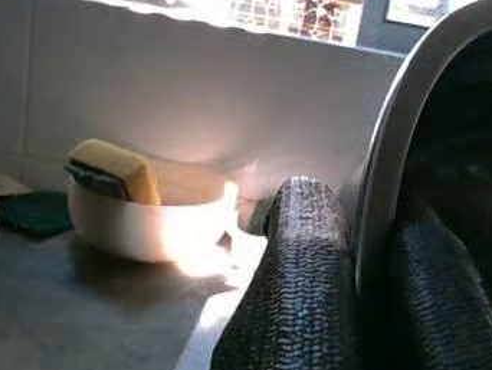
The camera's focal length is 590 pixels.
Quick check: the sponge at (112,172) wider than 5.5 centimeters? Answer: No.
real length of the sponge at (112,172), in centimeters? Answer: 7.0
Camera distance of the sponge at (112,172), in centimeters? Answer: 43.3
